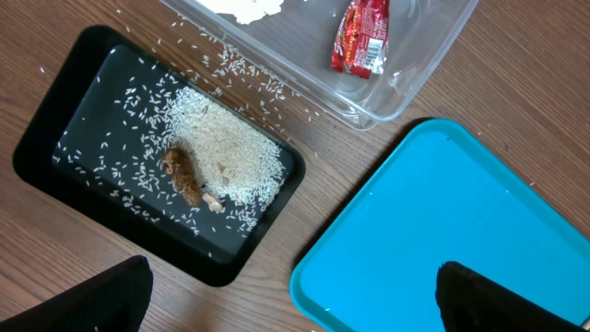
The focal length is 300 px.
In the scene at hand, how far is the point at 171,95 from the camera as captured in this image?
0.341 meters

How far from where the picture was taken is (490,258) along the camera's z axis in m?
0.401

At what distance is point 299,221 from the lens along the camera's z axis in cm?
37.8

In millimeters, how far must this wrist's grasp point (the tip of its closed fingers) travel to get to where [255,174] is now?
272

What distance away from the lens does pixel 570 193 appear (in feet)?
1.297

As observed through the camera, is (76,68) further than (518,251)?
No

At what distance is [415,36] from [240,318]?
0.414m

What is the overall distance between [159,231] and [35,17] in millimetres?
270

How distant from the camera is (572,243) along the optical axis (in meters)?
0.402

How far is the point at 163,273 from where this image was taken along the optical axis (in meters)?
0.376

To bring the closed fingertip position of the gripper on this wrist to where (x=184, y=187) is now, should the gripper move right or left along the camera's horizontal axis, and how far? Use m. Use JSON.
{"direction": "left", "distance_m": 0.127}

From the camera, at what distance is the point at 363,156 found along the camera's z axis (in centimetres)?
37.1

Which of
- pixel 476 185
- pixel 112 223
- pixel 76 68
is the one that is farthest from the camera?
pixel 476 185

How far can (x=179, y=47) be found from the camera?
0.337 m

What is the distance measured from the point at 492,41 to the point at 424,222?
0.238 metres

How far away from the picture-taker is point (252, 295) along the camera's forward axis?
38.8 cm

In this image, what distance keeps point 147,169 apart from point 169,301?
0.566ft

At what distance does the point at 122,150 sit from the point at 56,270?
0.574 ft

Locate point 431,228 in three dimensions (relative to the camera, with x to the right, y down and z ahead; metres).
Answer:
(0.176, 0.079, 0.389)

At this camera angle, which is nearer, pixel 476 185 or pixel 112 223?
pixel 112 223

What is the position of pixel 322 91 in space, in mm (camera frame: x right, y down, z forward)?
(30, -89, 354)

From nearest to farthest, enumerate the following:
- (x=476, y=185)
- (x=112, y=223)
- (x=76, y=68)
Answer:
1. (x=76, y=68)
2. (x=112, y=223)
3. (x=476, y=185)

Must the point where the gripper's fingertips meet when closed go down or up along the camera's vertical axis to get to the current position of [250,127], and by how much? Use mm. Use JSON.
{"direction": "up", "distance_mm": 80}

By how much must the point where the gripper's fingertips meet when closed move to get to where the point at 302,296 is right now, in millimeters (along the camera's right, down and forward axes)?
(8, 134, 292)

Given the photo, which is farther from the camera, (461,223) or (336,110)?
(461,223)

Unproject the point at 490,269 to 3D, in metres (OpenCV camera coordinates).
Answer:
(0.264, 0.139, 0.403)

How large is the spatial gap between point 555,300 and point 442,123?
311mm
